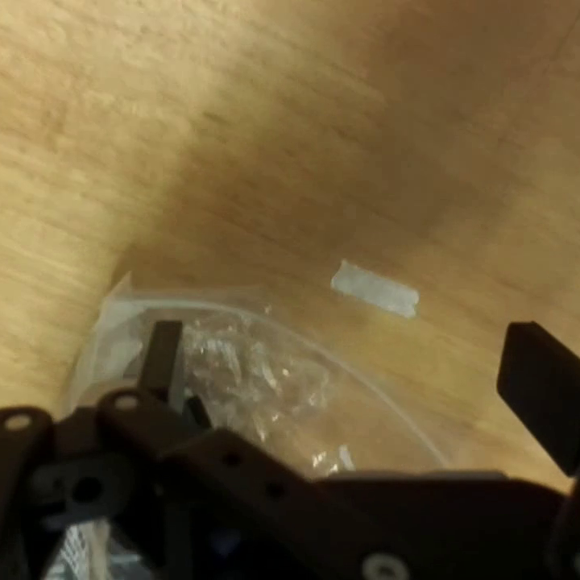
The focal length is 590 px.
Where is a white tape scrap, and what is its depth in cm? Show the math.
Position in the image: (356, 283)
Endpoints: (336, 274), (415, 307)
Apparent size = √((415 − 336)² + (307 − 274)²) = 86 px
Physical size ≈ 3.9 cm
Depth = focal length × physical size / apparent size = 590 × 3.9 / 86 = 26.8 cm
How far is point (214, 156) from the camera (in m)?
0.23
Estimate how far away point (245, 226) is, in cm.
24.3
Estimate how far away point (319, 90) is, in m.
0.23
